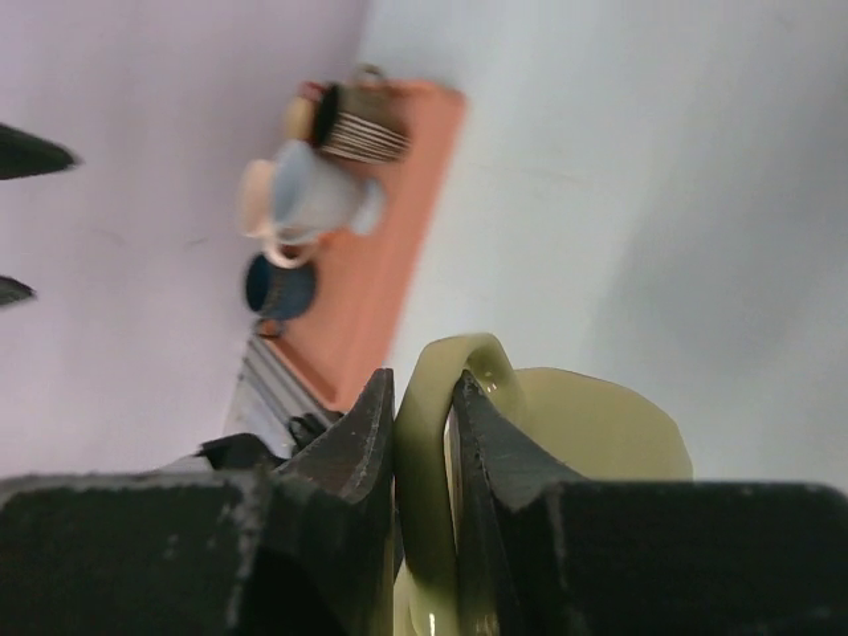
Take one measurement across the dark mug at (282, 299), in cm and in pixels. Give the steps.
Physical span ≈ 8.4 cm
Edge pixels: (245, 293), (310, 304)
Apparent span = √((310 - 245)² + (304 - 293)²) = 66 px
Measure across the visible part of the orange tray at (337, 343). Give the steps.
Physical span ≈ 34.3 cm
Edge pixels: (310, 390), (441, 87)
Apparent span = √((441 - 310)² + (390 - 87)²) = 330 px
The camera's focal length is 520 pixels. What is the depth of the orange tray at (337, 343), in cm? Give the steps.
Distance from the camera = focal length · physical span / apparent span = 520 · 34.3 / 330 = 54.0 cm
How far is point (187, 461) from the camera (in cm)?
49.2
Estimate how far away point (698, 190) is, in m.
0.326
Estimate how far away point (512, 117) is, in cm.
44.8
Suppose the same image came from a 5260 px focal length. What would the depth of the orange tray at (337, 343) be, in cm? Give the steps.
Distance from the camera = focal length · physical span / apparent span = 5260 · 34.3 / 330 = 546.7 cm
